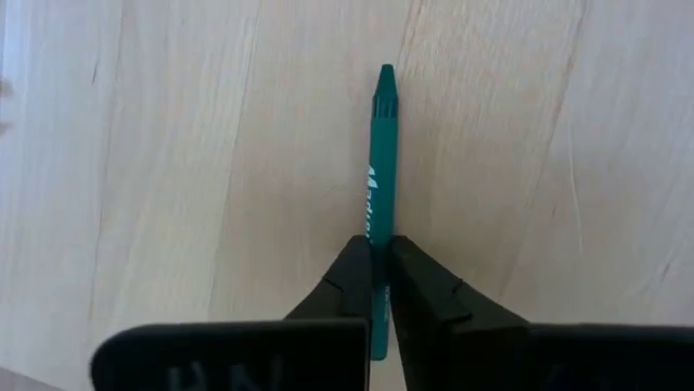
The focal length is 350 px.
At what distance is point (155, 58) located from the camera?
4.28 inches

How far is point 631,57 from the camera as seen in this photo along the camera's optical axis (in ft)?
0.282

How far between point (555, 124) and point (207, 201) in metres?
0.104

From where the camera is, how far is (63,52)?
4.50 inches

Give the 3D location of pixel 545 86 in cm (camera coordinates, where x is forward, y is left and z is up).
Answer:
(9.0, -5.1, 2.9)

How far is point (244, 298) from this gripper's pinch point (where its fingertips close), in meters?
0.048

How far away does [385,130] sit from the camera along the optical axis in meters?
0.097

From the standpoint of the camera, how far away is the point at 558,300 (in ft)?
0.322

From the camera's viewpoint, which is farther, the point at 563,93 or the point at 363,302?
the point at 563,93

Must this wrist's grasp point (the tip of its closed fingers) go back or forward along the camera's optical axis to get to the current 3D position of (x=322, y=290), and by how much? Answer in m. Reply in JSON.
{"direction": "back", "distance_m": 0.038}

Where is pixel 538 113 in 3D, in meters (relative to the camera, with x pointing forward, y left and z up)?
(0.092, -0.049, 0.022)

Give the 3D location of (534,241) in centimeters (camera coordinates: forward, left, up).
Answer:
(9.7, -5.1, -1.2)

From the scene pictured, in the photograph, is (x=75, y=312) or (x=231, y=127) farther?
(x=75, y=312)

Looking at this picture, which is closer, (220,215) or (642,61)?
(642,61)

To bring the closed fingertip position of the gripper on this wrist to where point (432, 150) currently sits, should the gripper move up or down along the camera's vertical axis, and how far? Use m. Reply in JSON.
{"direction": "up", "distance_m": 0.033}

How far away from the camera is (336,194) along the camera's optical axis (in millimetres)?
105

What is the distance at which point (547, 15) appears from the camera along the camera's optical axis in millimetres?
88

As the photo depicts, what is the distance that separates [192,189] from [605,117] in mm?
120

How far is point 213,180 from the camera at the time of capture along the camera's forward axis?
0.111 metres

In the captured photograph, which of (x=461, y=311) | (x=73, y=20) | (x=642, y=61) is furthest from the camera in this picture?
(x=73, y=20)

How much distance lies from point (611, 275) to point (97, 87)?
165mm

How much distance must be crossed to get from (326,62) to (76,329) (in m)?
0.134

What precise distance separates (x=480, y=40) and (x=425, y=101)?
0.068ft

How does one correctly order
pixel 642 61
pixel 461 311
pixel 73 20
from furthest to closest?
pixel 73 20
pixel 642 61
pixel 461 311

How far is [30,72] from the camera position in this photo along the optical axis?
0.385ft

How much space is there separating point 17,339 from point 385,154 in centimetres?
16.0

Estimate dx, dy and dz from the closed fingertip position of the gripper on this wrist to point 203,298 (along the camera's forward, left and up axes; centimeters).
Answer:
(0.9, 6.0, -1.5)
